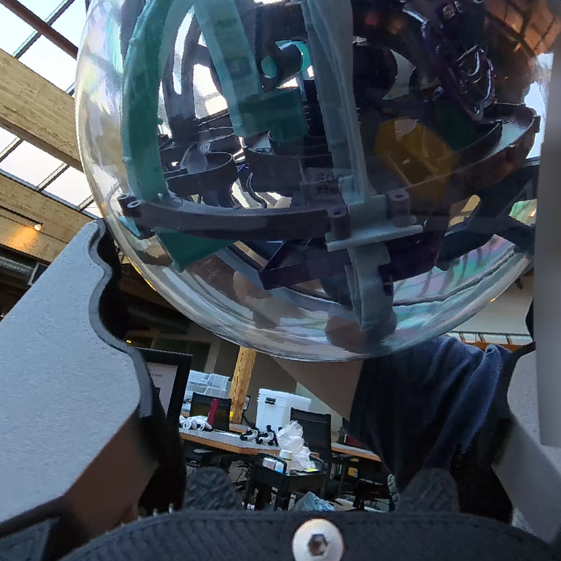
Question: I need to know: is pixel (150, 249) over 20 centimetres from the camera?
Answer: no

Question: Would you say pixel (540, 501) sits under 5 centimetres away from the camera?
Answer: no

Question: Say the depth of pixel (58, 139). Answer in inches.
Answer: 168.9

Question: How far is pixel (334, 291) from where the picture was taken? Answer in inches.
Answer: 4.4

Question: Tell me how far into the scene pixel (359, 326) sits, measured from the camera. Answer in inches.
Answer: 4.8

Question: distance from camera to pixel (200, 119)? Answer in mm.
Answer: 105

